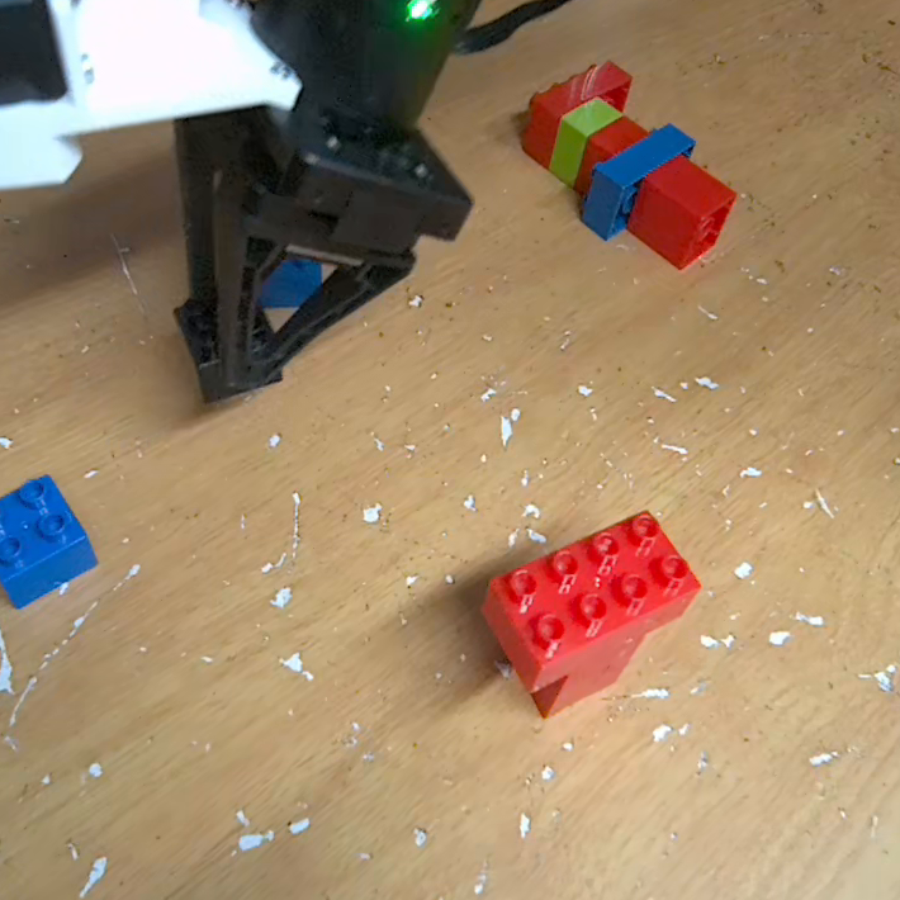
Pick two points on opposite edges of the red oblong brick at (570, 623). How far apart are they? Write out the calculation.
Actual size ~ 6.6 cm
Edge pixels: (506, 656), (688, 565)
Apparent size = sqrt((688 - 506)**2 + (656 - 565)**2) = 203 px
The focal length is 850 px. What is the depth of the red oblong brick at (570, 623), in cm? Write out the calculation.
Distance from the camera = focal length * actual size / apparent size = 850 * 6.6 / 203 = 27.6 cm
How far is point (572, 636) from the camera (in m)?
0.261
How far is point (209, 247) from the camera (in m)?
0.301
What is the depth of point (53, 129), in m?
0.221
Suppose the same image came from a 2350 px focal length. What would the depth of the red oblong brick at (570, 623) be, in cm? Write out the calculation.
Distance from the camera = focal length * actual size / apparent size = 2350 * 6.6 / 203 = 76.4 cm
